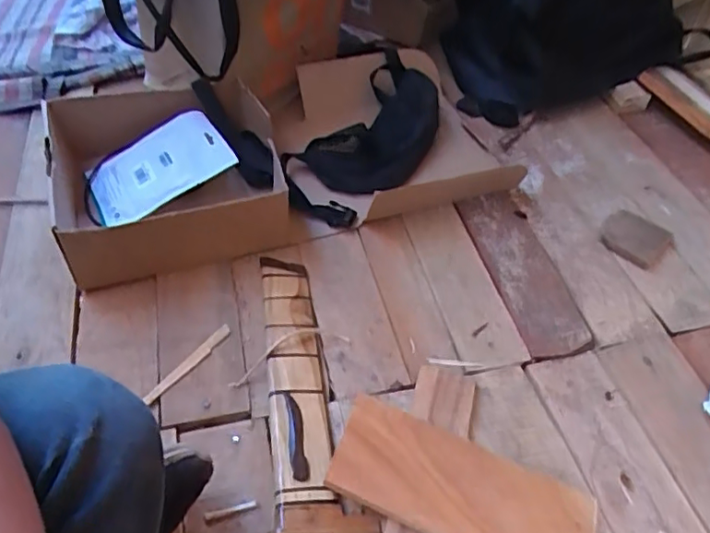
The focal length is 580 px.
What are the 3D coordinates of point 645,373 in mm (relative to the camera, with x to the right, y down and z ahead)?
(324, 119, 642)

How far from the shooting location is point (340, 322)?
68.4cm

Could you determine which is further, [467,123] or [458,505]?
[467,123]

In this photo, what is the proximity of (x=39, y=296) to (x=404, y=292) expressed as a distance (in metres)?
0.44

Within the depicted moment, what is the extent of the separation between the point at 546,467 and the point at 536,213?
14.21 inches

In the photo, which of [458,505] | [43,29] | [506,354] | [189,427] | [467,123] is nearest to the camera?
[458,505]

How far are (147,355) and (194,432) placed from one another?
11.4cm

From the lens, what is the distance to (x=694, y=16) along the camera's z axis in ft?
3.25

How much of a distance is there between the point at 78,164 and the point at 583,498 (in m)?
0.77

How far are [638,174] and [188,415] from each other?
70.5cm

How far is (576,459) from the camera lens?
0.59 metres

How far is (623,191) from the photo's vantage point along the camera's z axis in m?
0.84

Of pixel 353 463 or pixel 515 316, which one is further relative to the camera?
pixel 515 316

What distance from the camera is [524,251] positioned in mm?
754

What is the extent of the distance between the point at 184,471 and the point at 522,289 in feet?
1.48

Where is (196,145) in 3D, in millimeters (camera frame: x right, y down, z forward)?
(-226, -173, 823)

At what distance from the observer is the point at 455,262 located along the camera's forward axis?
0.75m

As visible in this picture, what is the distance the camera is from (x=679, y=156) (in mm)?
926

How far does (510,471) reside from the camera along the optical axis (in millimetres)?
518

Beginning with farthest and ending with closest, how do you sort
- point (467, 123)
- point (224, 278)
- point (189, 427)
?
1. point (467, 123)
2. point (224, 278)
3. point (189, 427)

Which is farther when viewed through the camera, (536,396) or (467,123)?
(467,123)

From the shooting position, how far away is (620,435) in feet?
1.91

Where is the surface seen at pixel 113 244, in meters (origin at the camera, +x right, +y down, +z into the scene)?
(-0.269, -0.024, 0.644)
